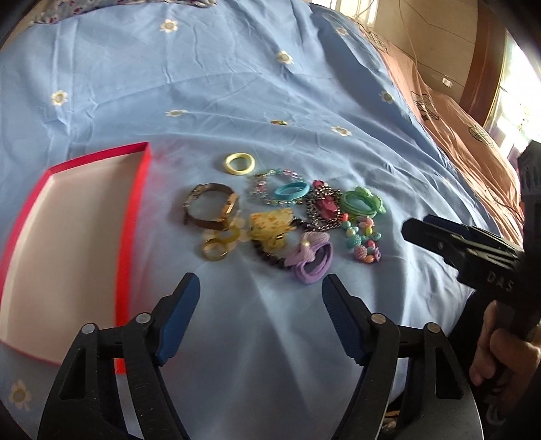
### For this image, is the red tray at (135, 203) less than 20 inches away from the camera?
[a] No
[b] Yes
[b] Yes

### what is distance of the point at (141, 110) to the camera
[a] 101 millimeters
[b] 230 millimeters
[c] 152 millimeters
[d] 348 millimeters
[d] 348 millimeters

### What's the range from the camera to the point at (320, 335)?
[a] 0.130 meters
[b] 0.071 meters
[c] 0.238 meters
[a] 0.130 meters

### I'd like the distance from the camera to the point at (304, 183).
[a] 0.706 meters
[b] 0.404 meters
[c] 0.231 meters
[c] 0.231 meters

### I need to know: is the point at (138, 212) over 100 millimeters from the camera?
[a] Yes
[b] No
[a] Yes

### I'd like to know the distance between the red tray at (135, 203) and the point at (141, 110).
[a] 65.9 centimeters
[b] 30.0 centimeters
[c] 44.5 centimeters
[b] 30.0 centimeters

